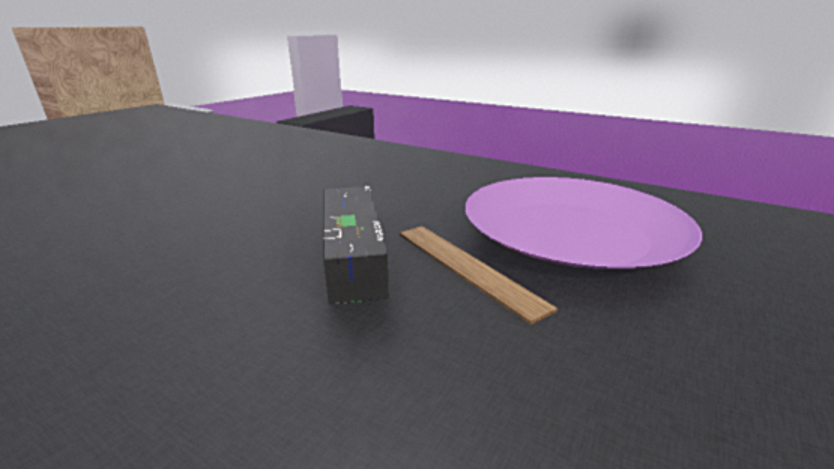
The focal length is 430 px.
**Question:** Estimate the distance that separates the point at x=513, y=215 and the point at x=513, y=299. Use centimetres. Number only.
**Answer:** 17.1

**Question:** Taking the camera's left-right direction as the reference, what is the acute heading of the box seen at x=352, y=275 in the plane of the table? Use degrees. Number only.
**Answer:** 79

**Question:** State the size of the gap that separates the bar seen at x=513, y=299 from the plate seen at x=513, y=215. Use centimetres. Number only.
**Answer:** 2.3

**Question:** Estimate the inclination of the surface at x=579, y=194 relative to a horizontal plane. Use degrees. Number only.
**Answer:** 27

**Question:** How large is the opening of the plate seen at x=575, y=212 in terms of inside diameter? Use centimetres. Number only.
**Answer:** 22.1

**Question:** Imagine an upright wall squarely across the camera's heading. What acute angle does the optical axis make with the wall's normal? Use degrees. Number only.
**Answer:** 26

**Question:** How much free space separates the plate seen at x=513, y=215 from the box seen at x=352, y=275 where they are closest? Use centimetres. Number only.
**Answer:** 9.2

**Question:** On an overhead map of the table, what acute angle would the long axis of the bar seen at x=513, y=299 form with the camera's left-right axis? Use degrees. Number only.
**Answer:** 56

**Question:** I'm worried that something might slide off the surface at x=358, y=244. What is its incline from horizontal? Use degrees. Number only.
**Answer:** 0

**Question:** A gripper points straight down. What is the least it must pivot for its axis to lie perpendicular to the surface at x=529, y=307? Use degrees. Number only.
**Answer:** 1

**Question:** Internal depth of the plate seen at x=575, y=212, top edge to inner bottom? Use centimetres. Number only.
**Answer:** 2.1

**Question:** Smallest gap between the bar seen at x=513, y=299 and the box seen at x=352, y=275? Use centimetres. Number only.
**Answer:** 2.6

